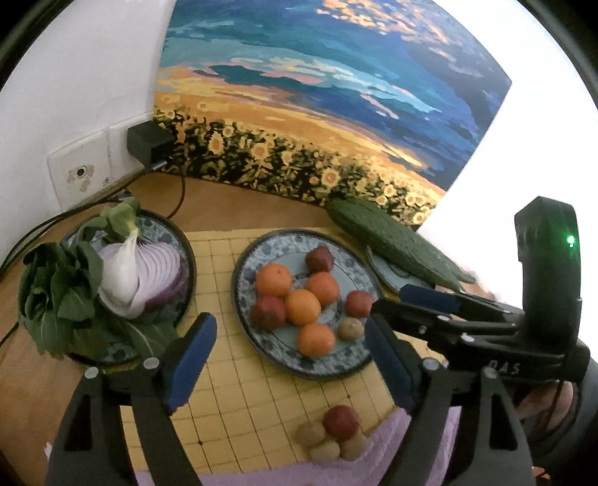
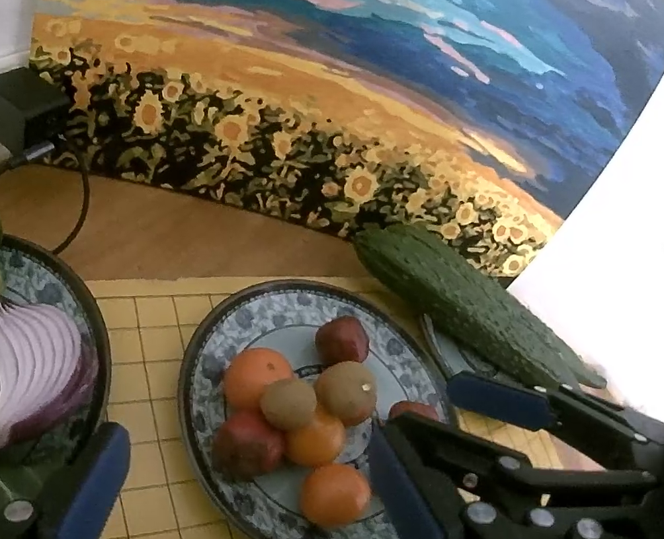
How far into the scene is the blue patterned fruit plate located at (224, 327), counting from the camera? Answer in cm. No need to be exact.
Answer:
21
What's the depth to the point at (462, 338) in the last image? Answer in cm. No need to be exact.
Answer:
30
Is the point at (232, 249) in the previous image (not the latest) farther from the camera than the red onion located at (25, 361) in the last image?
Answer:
Yep
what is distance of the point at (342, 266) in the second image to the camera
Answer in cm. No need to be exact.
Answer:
33
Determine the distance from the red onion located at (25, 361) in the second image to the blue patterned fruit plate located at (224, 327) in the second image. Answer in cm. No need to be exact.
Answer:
11
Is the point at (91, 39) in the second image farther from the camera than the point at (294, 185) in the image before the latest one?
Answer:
Nope
